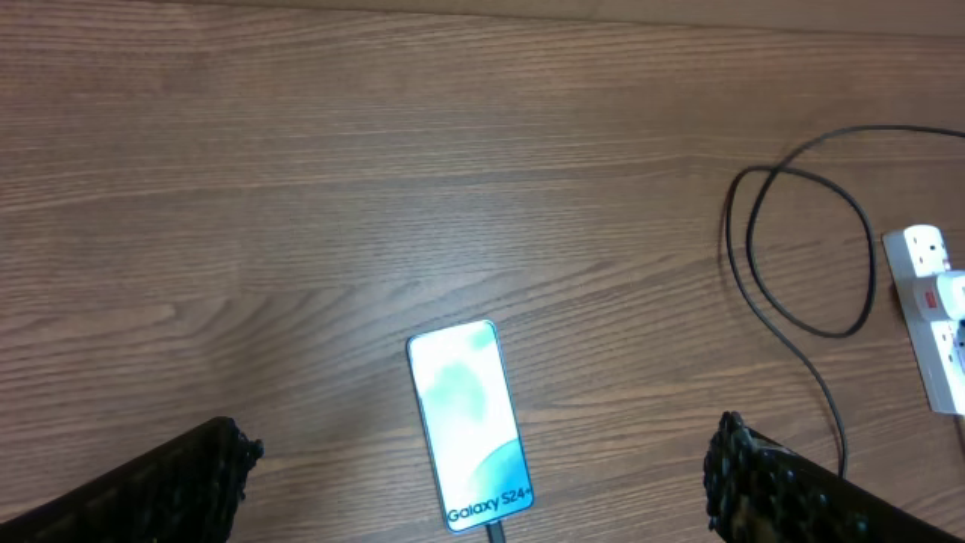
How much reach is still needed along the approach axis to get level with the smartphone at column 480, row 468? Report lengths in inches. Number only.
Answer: 8.5
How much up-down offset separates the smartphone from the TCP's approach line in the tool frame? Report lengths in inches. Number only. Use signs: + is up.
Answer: -9.6
